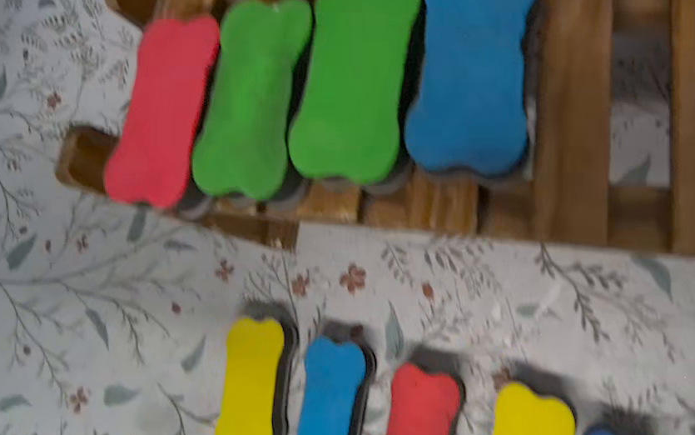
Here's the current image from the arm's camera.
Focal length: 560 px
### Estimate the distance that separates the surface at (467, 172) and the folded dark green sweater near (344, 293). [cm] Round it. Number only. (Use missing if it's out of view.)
missing

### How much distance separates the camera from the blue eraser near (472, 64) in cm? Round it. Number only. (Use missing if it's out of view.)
17

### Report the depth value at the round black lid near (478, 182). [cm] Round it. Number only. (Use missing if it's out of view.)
missing

